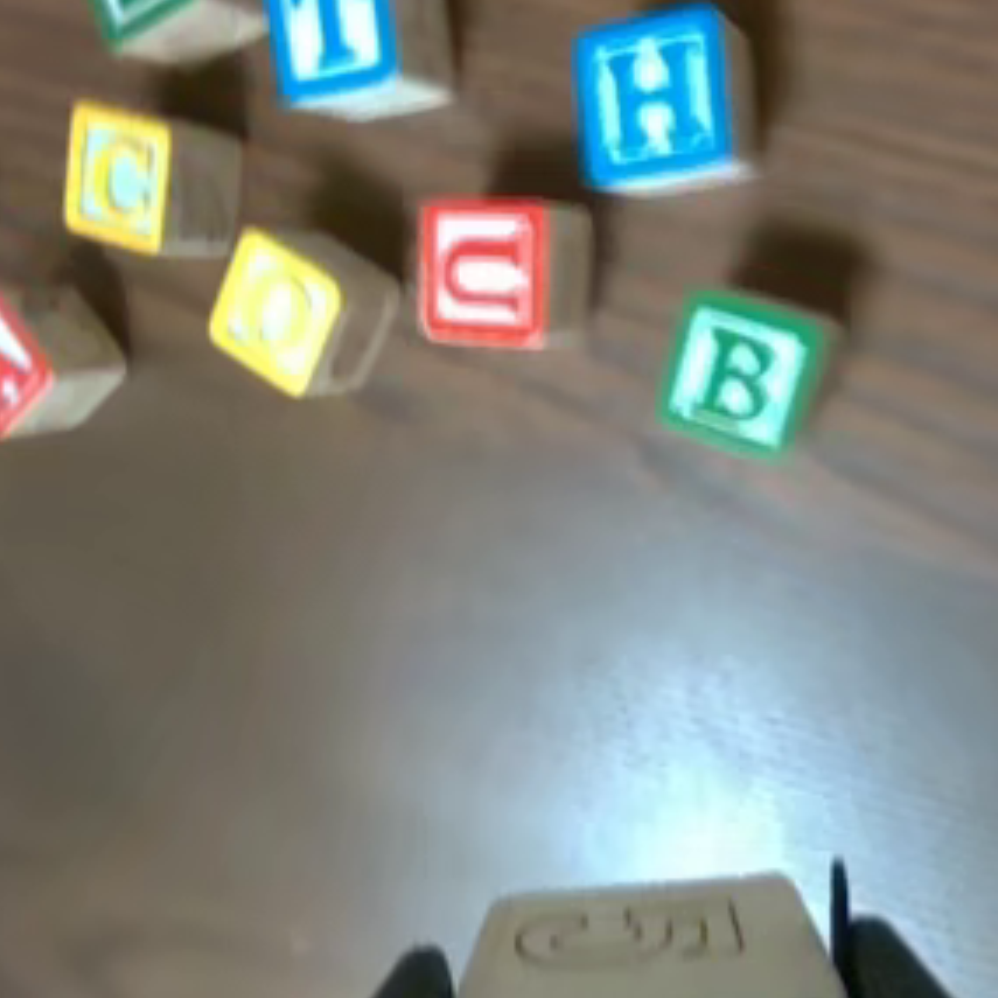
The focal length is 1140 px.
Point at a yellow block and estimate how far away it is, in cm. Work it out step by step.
Pixel: (271, 320)
Endpoints: (251, 366), (299, 257)
Size in pixels = sqrt((299 - 251)**2 + (366 - 257)**2) = 119 px
Actual size ~ 3.0 cm
Distance from the camera = focal length * actual size / size in pixels = 1140 * 3.0 / 119 = 28.7 cm
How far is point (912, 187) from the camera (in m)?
0.249
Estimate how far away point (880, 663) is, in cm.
28.0
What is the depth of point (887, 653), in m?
0.279
